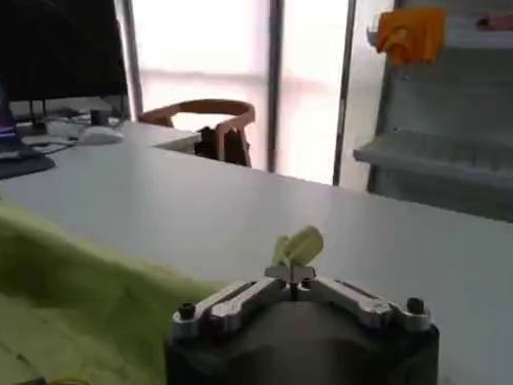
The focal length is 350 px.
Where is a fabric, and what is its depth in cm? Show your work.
Position in the image: (410, 28)
Opposite edges: (377, 36), (444, 36)
Size in pixels = 444 - 377 = 67 px
True size ≈ 18.3 cm
Distance from the camera = focal length × true size / size in pixels = 350 × 18.3 / 67 = 95.6 cm
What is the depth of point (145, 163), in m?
0.764
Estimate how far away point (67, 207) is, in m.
0.539
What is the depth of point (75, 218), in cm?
50.3
